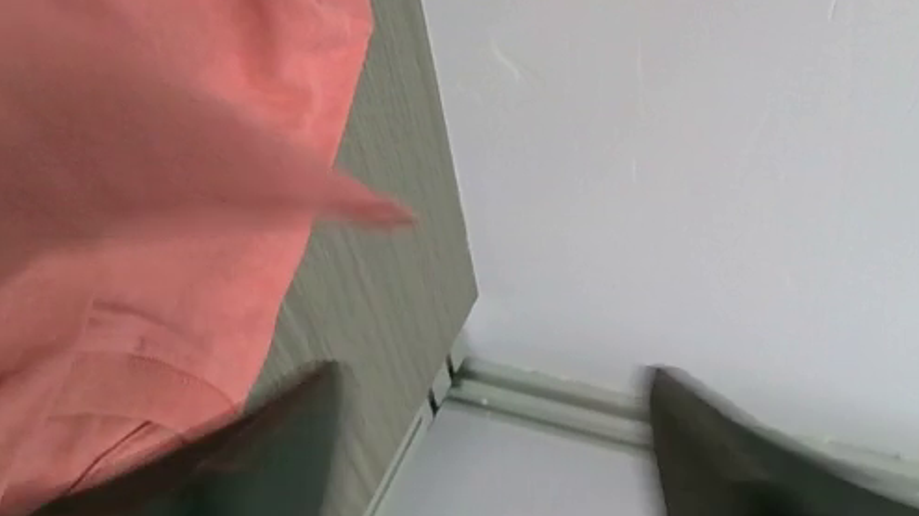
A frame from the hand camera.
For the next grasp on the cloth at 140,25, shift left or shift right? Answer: Left, that's it.
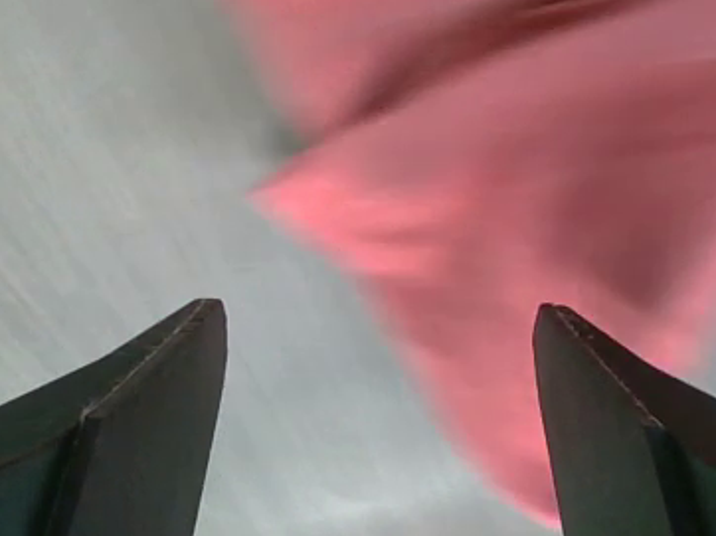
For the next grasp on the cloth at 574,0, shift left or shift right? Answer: Right, that's it.
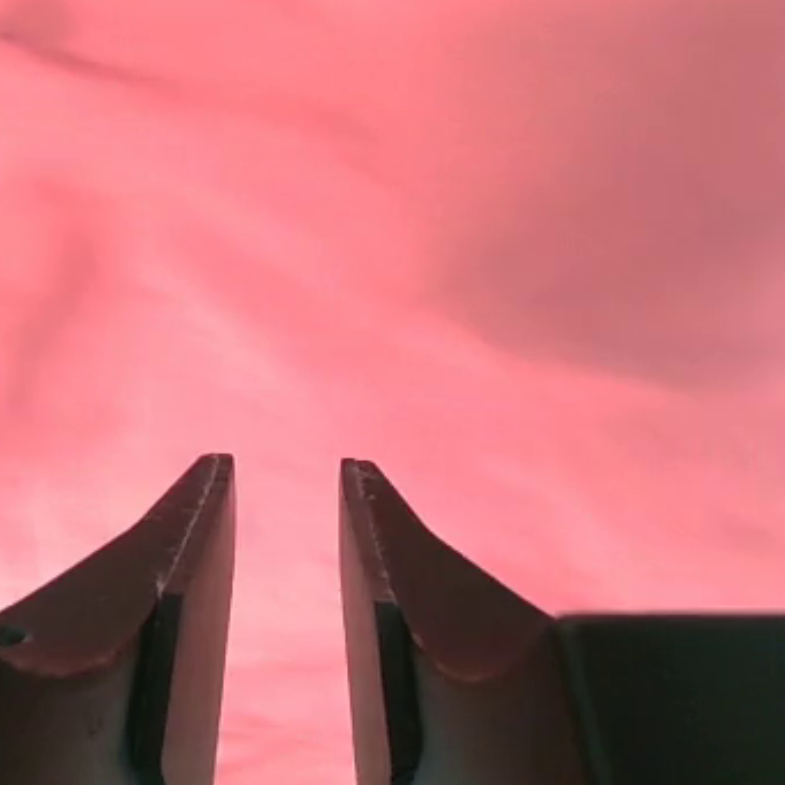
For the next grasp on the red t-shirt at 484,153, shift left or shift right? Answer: Right, that's it.
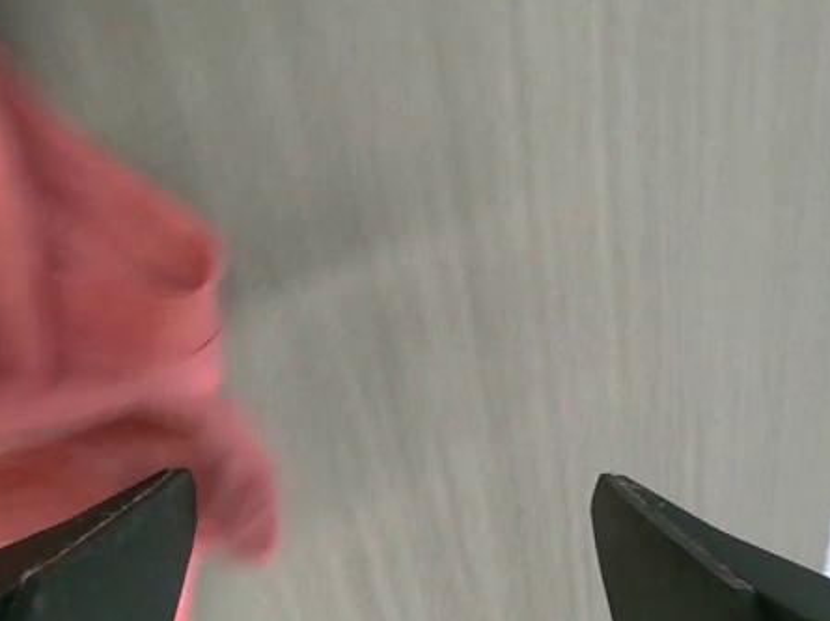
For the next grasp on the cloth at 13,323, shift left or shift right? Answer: Left, that's it.
